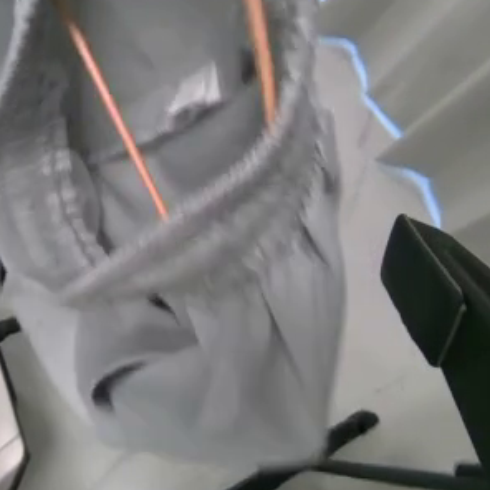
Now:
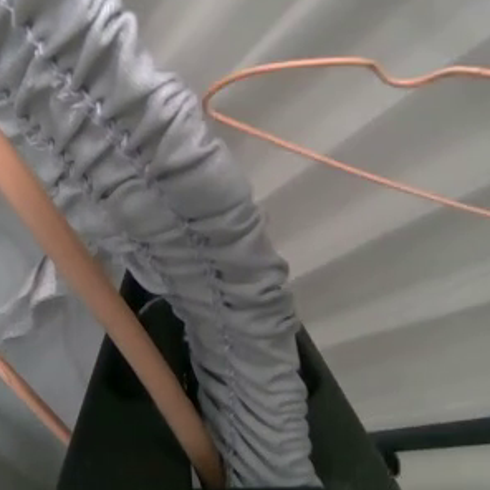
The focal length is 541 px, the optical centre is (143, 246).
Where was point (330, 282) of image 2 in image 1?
out of view
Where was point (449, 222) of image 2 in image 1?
out of view
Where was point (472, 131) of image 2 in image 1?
out of view
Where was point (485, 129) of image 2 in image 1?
out of view
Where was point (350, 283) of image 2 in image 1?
out of view
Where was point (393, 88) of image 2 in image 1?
out of view
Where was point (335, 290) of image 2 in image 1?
out of view
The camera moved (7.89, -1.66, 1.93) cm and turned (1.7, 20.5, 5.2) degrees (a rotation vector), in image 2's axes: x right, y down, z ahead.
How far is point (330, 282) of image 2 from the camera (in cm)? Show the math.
In image 1: out of view, so can't triangulate
Estimated depth: about 115.0 cm
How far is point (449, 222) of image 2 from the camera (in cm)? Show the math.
In image 1: out of view, so can't triangulate
Estimated depth: about 96.5 cm
